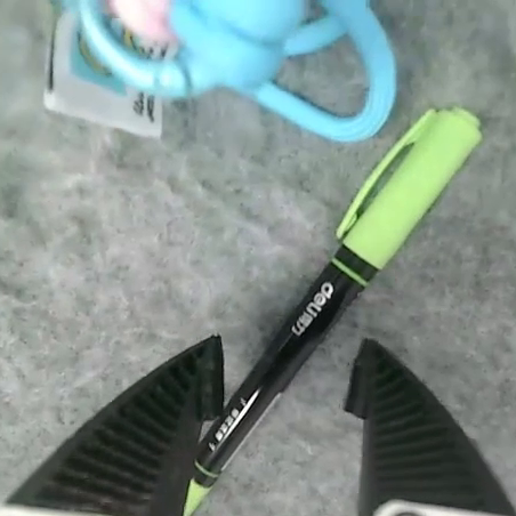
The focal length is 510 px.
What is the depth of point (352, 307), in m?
0.138
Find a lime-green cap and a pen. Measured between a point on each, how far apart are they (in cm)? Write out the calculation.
Lime-green cap: at (442, 139), depth ≈ 12.0 cm
Pen: at (376, 225), depth ≈ 12.2 cm
Offset across the image ≈ 2.5 cm
Depth offset = 12.2 − 12.0 = 0.2 cm
Distance = √(offset across the image² + depth offset²) = √(2.5² + 0.2²) = 2.5 cm
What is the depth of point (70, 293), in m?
0.134
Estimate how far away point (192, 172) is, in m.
0.127
